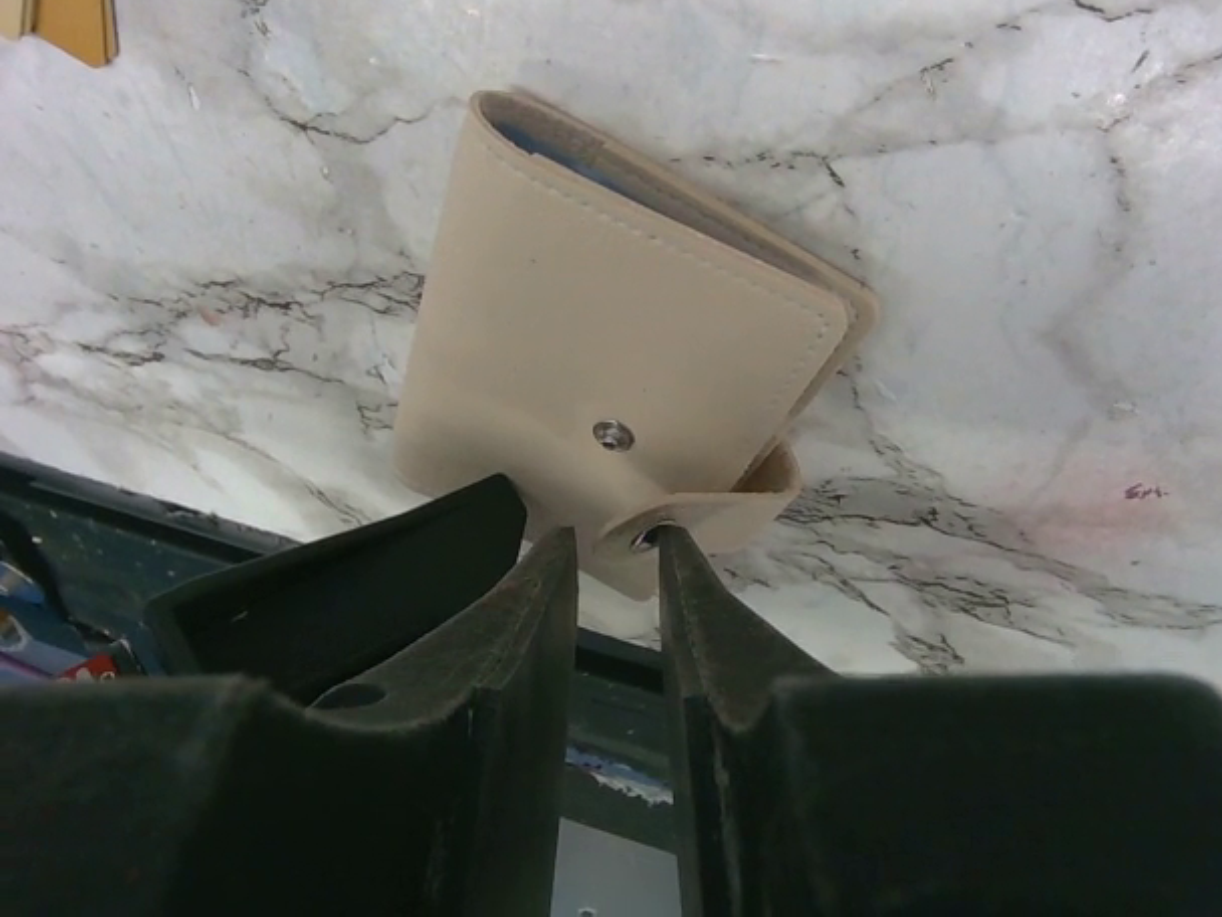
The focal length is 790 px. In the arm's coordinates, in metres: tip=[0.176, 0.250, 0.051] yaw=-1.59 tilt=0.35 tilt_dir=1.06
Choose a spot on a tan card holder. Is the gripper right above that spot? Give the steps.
Tan card holder: pixel (624, 344)
Spot straight below the gripper: (653, 460)
Offset right in the picture ≈ -0.006 m
Offset up in the picture ≈ 0.028 m
Picture right, in the arm's axes = (cos(yaw), sin(yaw)) = (cos(-1.59), sin(-1.59)) = (-0.019, -1.000)
Picture up, in the arm's axes = (-sin(yaw), cos(yaw)) = (1.000, -0.019)
Move = offset right · picture right + offset up · picture up = -0.006 · (-0.019, -1.000) + 0.028 · (1.000, -0.019) = (0.028, 0.005) m
Goal = tip + move = (0.176, 0.250) + (0.028, 0.005) = (0.204, 0.255) m
Distance to move = √(0.028² + 0.005²) = 0.028 m
Lined up (within 0.02 m)? 0.028 ≥ 0.02, so no
